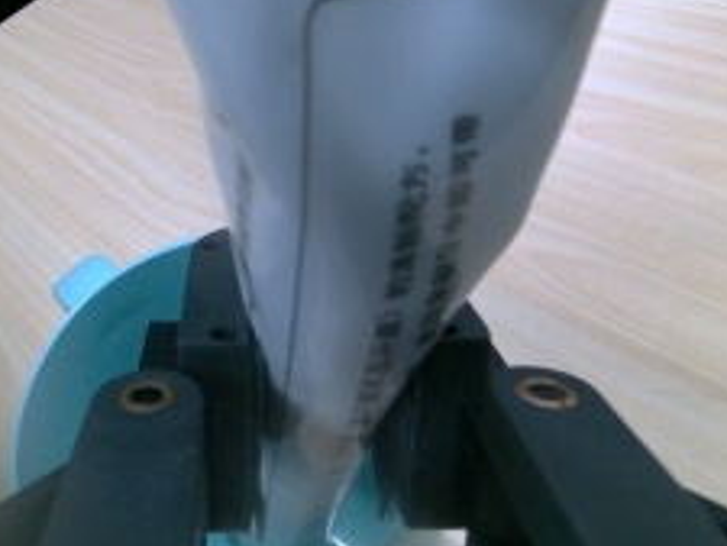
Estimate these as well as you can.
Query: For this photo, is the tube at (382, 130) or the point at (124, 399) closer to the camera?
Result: the tube at (382, 130)
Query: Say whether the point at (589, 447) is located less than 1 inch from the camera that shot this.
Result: no
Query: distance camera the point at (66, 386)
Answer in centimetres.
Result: around 15.3 centimetres
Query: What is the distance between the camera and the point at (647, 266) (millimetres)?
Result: around 261 millimetres
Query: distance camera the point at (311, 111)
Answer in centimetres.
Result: around 4.7 centimetres
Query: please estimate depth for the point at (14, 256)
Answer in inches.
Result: around 12.3 inches
